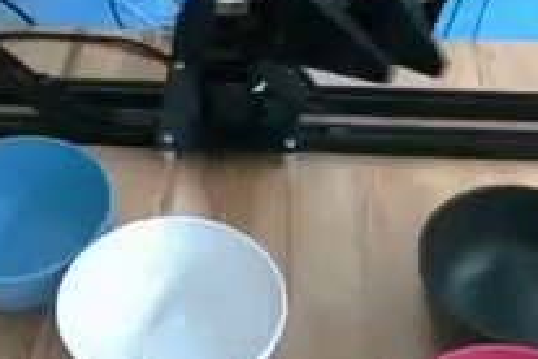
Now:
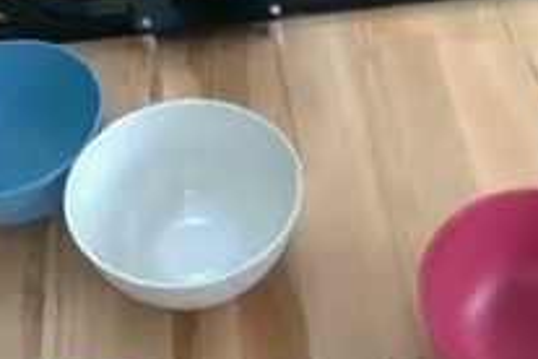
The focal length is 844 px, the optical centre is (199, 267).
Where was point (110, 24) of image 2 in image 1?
[134, 134]
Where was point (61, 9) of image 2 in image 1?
[90, 113]
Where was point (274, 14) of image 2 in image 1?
[289, 147]
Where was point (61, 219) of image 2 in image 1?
[52, 312]
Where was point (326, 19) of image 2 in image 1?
[338, 159]
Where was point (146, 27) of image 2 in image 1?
[167, 142]
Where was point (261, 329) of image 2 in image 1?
out of view
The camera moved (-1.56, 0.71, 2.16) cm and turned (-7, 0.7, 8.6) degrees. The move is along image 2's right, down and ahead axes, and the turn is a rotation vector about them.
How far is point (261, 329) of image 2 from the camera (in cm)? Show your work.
Same point in image 1: out of view, so can't triangulate
Depth by eye ≈ 55.3 cm
